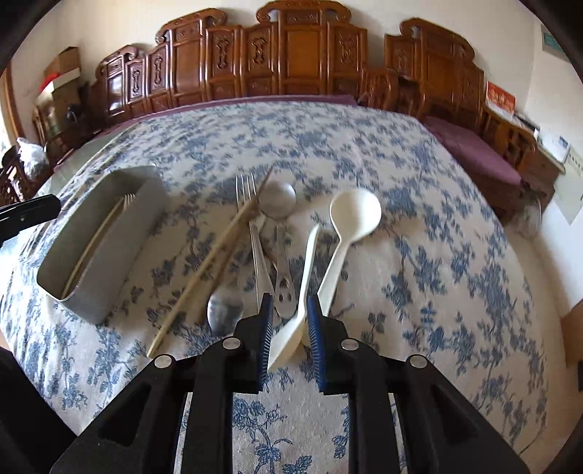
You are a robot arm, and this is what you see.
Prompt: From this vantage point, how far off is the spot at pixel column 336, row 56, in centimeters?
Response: approximately 87.6 centimeters

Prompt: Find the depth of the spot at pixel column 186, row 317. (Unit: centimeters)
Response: approximately 17.5 centimeters

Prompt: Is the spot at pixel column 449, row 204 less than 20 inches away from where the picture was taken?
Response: yes

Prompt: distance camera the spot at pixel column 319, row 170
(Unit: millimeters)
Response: approximately 312 millimeters

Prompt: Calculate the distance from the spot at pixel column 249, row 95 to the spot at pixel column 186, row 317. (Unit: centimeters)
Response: approximately 129.9 centimeters

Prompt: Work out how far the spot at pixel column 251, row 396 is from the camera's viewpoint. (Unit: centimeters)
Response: approximately 13.6 centimeters

